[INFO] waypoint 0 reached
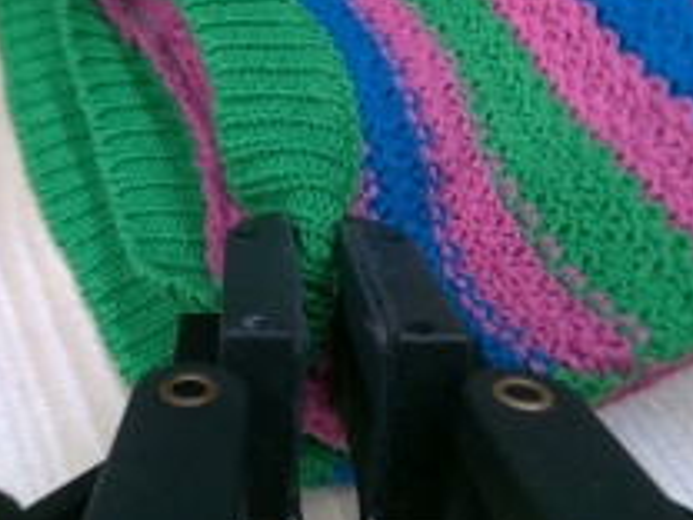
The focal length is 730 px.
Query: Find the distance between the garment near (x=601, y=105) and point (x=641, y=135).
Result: 8 mm
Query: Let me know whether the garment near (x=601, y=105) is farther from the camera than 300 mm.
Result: No
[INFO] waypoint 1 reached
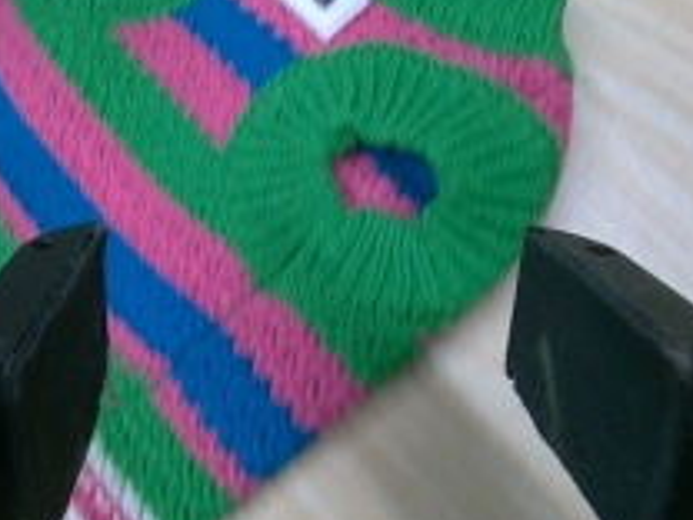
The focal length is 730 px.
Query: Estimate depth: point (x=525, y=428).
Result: 144 mm
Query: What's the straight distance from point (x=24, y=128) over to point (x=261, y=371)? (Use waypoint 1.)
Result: 84 mm
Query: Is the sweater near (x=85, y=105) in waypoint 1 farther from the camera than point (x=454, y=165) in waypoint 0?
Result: Yes
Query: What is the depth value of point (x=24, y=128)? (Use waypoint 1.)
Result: 165 mm
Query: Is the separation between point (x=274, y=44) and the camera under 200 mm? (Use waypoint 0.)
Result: Yes
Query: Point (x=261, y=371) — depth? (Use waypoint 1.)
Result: 144 mm
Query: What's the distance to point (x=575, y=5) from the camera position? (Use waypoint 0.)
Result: 123 mm
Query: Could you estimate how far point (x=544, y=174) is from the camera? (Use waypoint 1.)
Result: 147 mm
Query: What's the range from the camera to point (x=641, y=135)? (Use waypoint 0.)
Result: 109 mm
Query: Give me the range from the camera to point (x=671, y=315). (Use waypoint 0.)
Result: 101 mm
